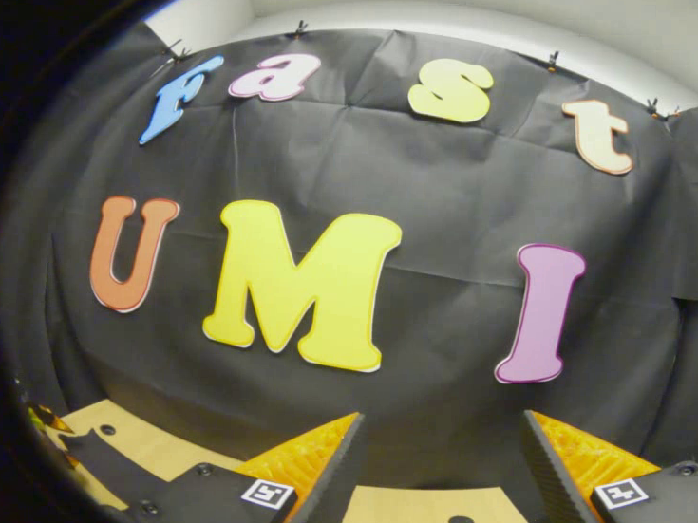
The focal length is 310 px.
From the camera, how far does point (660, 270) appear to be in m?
0.508

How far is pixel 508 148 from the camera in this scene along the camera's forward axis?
67.5 cm

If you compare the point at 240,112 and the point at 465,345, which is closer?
the point at 465,345

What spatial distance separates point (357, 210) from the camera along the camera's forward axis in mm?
698

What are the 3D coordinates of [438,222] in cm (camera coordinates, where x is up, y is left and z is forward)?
(10.3, -19.9, 66.6)

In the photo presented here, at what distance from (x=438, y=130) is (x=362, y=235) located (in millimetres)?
391

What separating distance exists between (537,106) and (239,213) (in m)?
0.904

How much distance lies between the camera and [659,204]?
53.1 cm

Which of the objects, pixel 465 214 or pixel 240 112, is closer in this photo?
pixel 465 214

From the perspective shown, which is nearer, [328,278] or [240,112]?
[328,278]

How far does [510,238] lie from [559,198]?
199mm

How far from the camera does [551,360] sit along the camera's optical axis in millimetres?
560

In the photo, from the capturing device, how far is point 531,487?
496 millimetres

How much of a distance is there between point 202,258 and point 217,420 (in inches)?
18.09

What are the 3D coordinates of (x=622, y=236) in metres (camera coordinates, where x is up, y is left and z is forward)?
(0.103, -0.708, 0.564)

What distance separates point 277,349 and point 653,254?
40.75 inches

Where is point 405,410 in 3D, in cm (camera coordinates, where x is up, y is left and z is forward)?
(-38.2, -11.0, 60.5)

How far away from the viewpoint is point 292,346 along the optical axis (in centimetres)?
65.0

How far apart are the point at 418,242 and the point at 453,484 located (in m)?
0.753

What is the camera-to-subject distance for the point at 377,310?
643mm

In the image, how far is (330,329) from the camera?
63.7 cm
